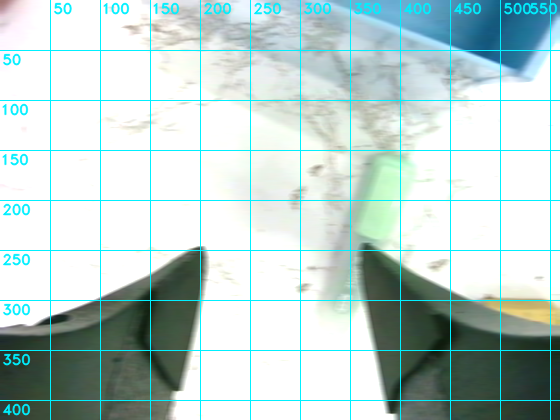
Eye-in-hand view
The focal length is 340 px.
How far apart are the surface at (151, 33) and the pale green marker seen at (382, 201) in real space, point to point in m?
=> Straight line: 0.177 m.
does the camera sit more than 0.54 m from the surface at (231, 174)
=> Nope
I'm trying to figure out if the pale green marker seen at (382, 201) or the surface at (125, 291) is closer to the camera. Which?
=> The surface at (125, 291), by the look of it.
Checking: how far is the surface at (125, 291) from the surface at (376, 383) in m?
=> Around 0.198 m.
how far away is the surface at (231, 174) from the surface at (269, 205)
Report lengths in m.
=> About 0.032 m, straight-line.
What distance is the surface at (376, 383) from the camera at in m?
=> 0.232 m, roughly.
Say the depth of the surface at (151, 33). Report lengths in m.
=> Looks like 0.216 m.
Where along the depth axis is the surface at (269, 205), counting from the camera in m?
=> Maybe 0.222 m.
